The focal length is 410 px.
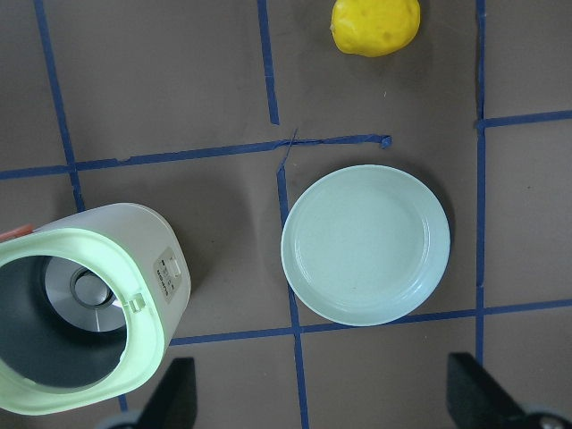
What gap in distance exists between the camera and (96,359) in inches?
17.02

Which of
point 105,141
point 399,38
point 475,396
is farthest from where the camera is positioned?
point 105,141

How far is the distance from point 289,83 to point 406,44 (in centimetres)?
13.0

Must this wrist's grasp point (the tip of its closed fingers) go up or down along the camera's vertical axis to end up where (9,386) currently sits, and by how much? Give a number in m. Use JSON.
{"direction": "down", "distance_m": 0.096}

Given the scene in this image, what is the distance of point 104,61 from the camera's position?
1.504 ft

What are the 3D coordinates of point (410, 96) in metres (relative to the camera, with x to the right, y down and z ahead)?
(0.135, -0.131, 0.467)

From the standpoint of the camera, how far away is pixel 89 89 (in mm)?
466

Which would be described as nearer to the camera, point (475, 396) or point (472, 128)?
point (475, 396)

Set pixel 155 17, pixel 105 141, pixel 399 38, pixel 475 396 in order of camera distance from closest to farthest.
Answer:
pixel 475 396
pixel 399 38
pixel 155 17
pixel 105 141

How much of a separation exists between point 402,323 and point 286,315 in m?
0.150

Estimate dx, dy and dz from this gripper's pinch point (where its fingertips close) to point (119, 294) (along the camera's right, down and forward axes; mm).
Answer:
(-149, 7, 173)

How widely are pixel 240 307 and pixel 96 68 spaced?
32.8 cm

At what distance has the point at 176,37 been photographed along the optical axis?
453mm

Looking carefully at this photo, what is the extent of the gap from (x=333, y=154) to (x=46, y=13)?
1.154 feet

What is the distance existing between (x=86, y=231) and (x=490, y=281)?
0.461m

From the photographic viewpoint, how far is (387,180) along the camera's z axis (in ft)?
1.551

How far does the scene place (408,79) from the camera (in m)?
0.463

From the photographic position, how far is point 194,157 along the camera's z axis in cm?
48.3

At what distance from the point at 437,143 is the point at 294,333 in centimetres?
29.5

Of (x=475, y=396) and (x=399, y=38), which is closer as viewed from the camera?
(x=475, y=396)

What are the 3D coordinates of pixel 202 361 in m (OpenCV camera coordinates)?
(-0.117, 0.197, 0.543)

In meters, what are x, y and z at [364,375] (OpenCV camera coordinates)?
(0.097, 0.218, 0.549)

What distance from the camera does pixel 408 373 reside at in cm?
54.8

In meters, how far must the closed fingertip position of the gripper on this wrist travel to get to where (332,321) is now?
0.382

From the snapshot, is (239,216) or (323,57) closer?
(323,57)

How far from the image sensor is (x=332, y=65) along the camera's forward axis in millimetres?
460

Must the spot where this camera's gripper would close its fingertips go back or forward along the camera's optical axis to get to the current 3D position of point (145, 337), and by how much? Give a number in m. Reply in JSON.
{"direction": "forward", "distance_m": 0.192}
